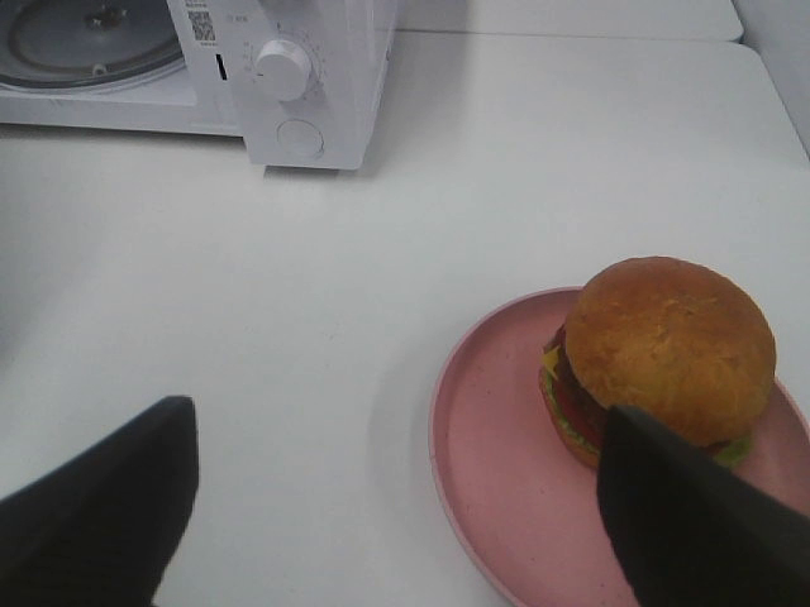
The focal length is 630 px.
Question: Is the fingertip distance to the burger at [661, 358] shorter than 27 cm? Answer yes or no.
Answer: yes

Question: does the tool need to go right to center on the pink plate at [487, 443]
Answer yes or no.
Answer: yes

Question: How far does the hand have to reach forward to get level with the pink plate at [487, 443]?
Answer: That'd be 19.8 cm.

